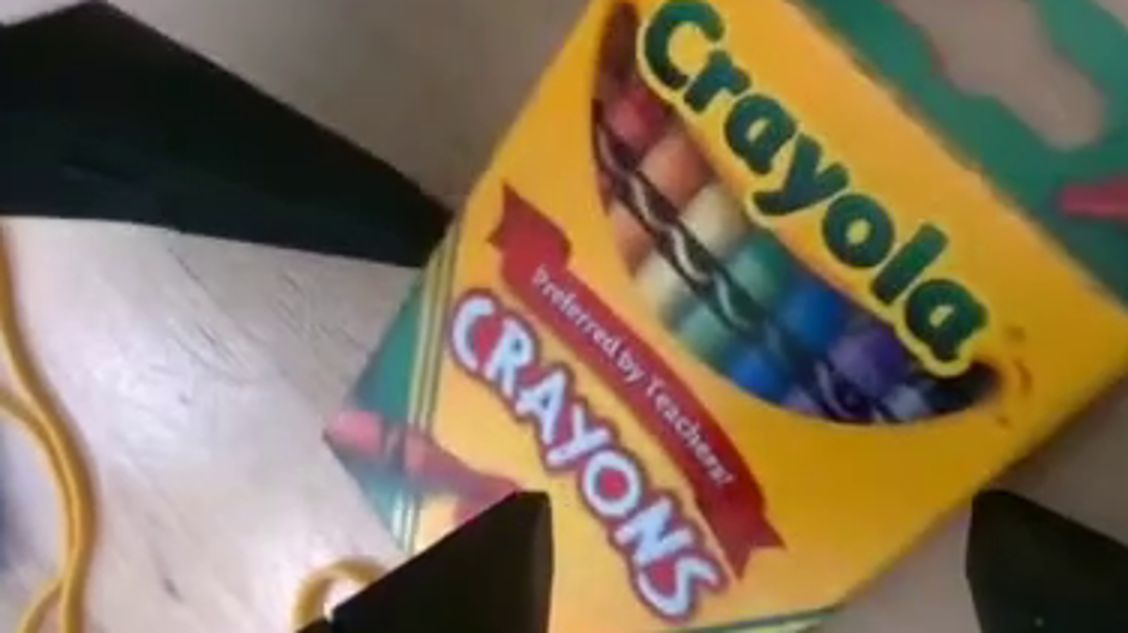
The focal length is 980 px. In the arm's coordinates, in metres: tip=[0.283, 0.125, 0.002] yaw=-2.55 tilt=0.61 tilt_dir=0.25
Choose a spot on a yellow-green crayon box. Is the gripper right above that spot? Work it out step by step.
Yellow-green crayon box: at (745, 376)
Going straight down, the gripper lands at: (792, 525)
Error right in the image: about -0.006 m
Error up in the image: about 0.017 m
Image right, in the arm's axes = (cos(yaw), sin(yaw)) = (cos(-2.55), sin(-2.55)) = (-0.830, -0.558)
Image up, in the arm's axes = (-sin(yaw), cos(yaw)) = (0.558, -0.830)
Move = error right * image right + error up * image up = -0.006 * (-0.830, -0.558) + 0.017 * (0.558, -0.830) = (0.014, -0.011) m
Goal = tip + move = (0.283, 0.125) + (0.014, -0.011) = (0.297, 0.114) m
Length of the move = sqrt(0.014^2 + (-0.011)^2) = 0.018 m
Lined up (within 0.02 m)? 0.018 < 0.02, so yes
